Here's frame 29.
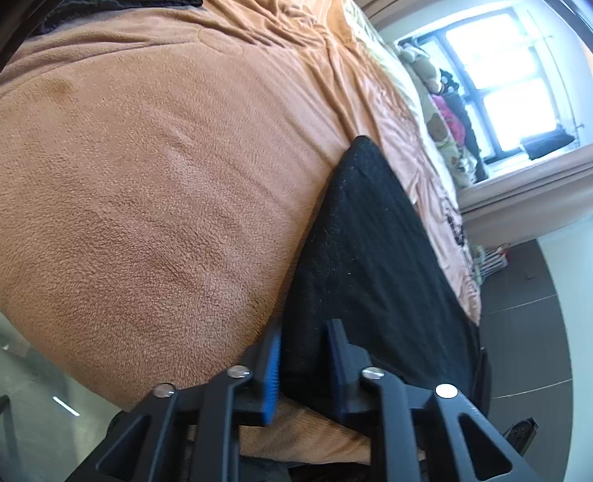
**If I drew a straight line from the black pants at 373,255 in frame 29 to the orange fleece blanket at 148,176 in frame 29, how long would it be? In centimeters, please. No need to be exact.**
Close to 17 centimetres.

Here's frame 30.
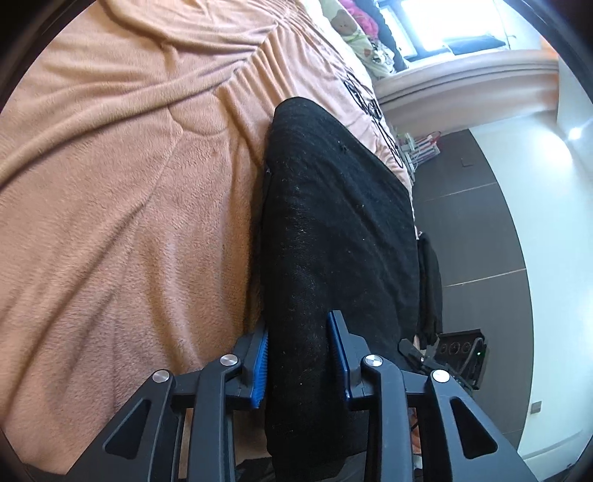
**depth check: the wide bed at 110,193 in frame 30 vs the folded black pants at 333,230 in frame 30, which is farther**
The folded black pants is further.

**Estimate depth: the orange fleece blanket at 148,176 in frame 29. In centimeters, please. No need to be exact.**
I'd say 10 centimetres.

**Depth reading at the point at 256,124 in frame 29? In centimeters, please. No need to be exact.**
About 17 centimetres.

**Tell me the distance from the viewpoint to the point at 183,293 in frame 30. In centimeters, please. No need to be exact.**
It's about 10 centimetres away.

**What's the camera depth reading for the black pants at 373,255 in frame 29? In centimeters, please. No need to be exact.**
Roughly 19 centimetres from the viewpoint.

